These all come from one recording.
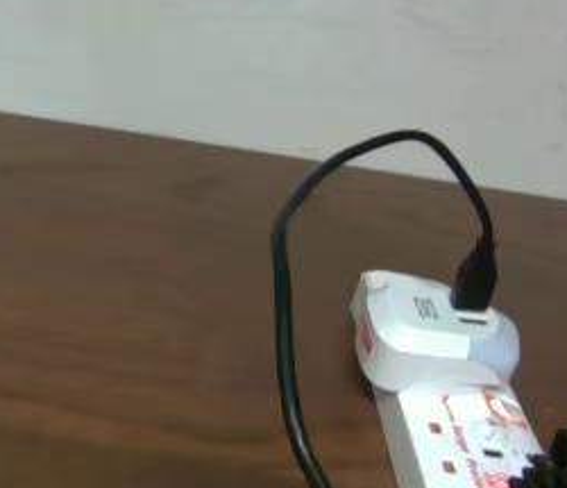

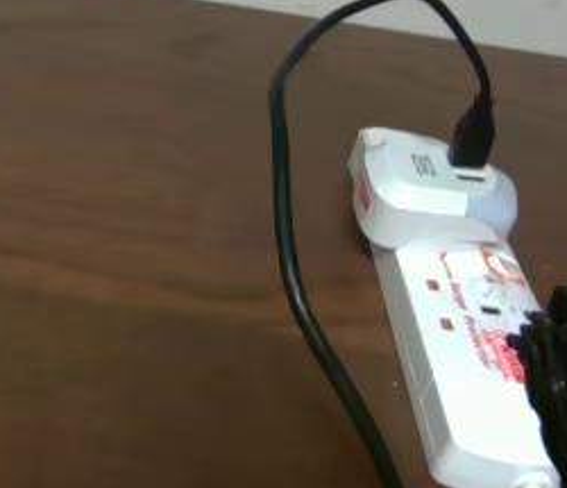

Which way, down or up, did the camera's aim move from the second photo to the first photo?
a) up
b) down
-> a
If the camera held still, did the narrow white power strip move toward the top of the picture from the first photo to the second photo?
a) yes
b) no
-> a
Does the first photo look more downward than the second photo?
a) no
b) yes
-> a
